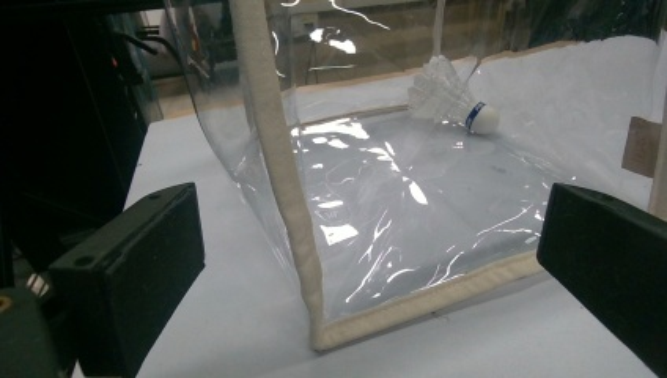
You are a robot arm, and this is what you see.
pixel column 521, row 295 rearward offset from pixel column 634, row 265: 9.5 centimeters
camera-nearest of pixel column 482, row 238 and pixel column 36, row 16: pixel column 482, row 238
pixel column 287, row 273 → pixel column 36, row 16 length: 125.7 centimeters
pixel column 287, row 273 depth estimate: 18.3 centimeters
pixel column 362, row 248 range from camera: 19.7 centimeters
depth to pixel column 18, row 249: 118.8 centimeters
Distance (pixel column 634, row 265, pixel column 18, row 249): 162.9 centimeters
